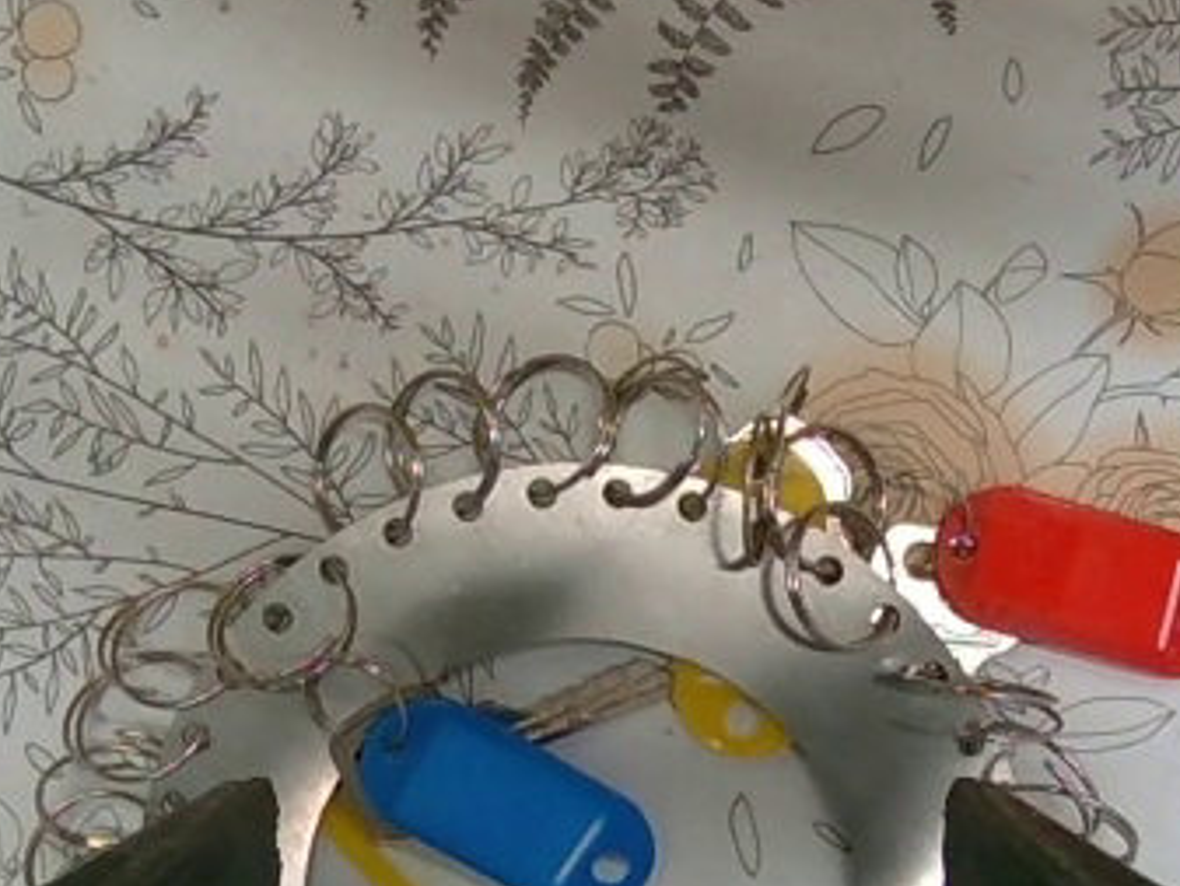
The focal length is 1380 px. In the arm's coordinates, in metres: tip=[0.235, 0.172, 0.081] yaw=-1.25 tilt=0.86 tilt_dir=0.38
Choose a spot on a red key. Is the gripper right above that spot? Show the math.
Red key: pixel (1055, 572)
Where the gripper would land: (642, 755)
Offset right in the image ≈ 0.061 m
Offset up in the image ≈ 0.028 m
Image right, in the arm's axes = (cos(yaw), sin(yaw)) = (cos(-1.25), sin(-1.25)) = (0.315, -0.949)
Image up, in the arm's axes = (-sin(yaw), cos(yaw)) = (0.949, 0.315)
Move = offset right × image right + offset up × image up = 0.061 × (0.315, -0.949) + 0.028 × (0.949, 0.315) = (0.046, -0.049) m
Target = tip + move = (0.235, 0.172) + (0.046, -0.049) = (0.281, 0.123) m
Distance to move = √(0.046² + (-0.049)²) = 0.067 m
Lined up (within 0.02 m)? 0.067 ≥ 0.02, so no
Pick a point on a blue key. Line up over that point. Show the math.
Blue key: pixel (449, 772)
Where the gripper would land: (642, 755)
Offset right in the image ≈ -0.028 m
Offset up in the image ≈ -0.001 m
Image right, in the arm's axes = (cos(yaw), sin(yaw)) = (cos(-1.25), sin(-1.25)) = (0.315, -0.949)
Image up, in the arm's axes = (-sin(yaw), cos(yaw)) = (0.949, 0.315)
Move = offset right × image right + offset up × image up = -0.028 × (0.315, -0.949) + (-0.001) × (0.949, 0.315) = (-0.010, 0.026) m
Target = tip + move = (0.235, 0.172) + (-0.010, 0.026) = (0.225, 0.198) m
Distance to move = √((-0.010)² + 0.026²) = 0.028 m
Lined up before moving (within 0.02 m)? 0.028 ≥ 0.02, so no
